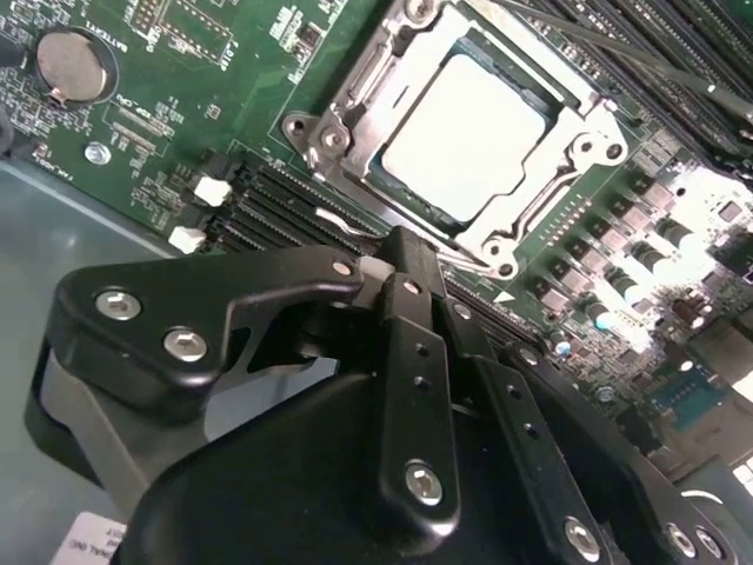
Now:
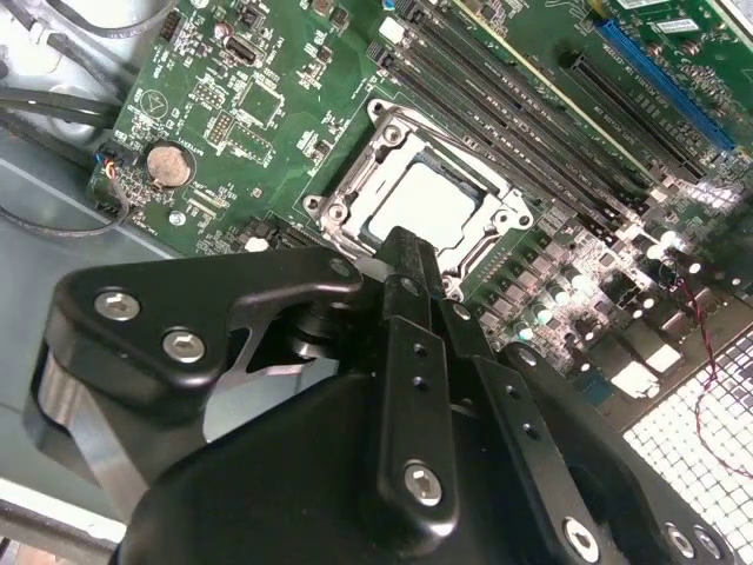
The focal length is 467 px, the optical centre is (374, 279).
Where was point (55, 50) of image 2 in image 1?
out of view
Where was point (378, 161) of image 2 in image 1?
[396, 55]
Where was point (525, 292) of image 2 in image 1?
[607, 260]
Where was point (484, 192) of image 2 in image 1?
[558, 105]
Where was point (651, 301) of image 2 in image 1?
out of view
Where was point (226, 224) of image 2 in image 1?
[171, 162]
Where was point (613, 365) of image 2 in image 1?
[729, 362]
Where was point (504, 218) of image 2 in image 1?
[587, 146]
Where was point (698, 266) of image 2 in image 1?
out of view
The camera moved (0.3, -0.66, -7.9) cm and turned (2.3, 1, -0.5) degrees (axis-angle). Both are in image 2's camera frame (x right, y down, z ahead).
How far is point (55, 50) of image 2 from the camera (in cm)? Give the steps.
Same point in image 1: out of view, so can't triangulate
Estimated depth ≈ 22.0 cm
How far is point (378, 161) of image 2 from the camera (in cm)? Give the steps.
Same point in image 1: (396, 55)
Lens distortion: small
Corrected for the turn = (396, 55) rotated by (-2.3, -1, 0.5) degrees = (389, 78)
Disparity in y = 78 − 161 = -83 px
Pixels from centre = 78 − 279 = -201 px
Depth = (focal length × move down − pixels from centre × move ahead) / disparity = (467 × (-0.66) − (-201) × (-7.9)) / (-83) = (-308.22 − 1587.9) / (-83) = -1896.12 / (-83) = 22.8 cm
